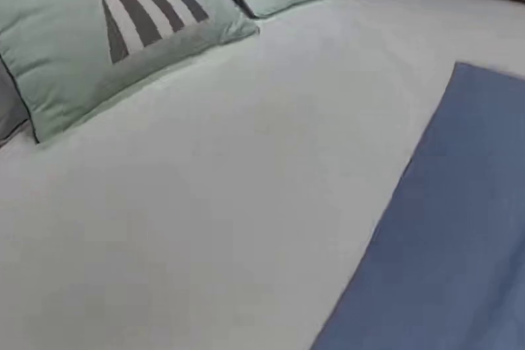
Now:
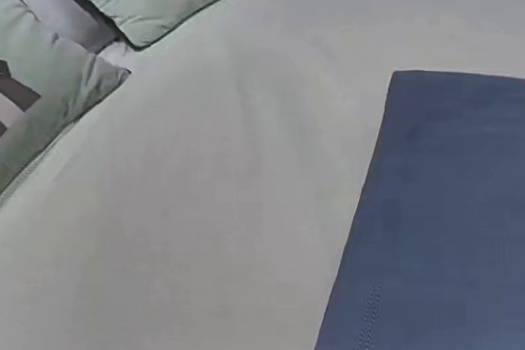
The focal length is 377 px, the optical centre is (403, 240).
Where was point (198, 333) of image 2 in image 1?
[367, 122]
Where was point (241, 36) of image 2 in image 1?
[347, 27]
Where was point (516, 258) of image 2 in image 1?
[512, 121]
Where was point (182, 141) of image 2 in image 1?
[330, 65]
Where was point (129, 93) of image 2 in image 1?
[258, 41]
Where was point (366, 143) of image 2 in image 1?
[443, 83]
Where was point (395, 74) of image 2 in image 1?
[457, 63]
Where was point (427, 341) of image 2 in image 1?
[475, 133]
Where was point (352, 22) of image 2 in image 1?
[425, 35]
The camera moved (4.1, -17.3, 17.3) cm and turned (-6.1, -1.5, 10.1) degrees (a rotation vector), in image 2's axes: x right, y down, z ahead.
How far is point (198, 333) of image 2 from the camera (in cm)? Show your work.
In image 1: (367, 122)
Lens distortion: too large to triangulate
Depth by eye: about 14.2 cm
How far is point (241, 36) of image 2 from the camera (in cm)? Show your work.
In image 1: (347, 27)
Lens distortion: too large to triangulate
Depth by eye: about 39.1 cm
